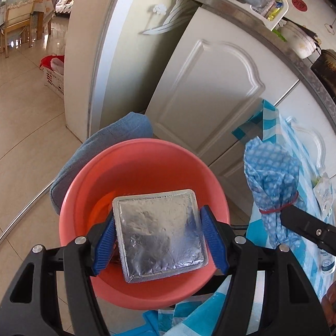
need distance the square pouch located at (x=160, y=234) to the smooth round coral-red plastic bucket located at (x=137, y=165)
Straight line: 16.6 cm.
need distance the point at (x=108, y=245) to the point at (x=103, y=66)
Straight line: 45.3 cm.
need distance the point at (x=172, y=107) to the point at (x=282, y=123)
Straight line: 44.7 cm.
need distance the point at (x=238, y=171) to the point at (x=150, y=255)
Straight line: 66.4 cm.
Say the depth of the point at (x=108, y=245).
It's 8.4 cm away.
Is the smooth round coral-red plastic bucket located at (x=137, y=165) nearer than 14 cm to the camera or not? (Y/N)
N.
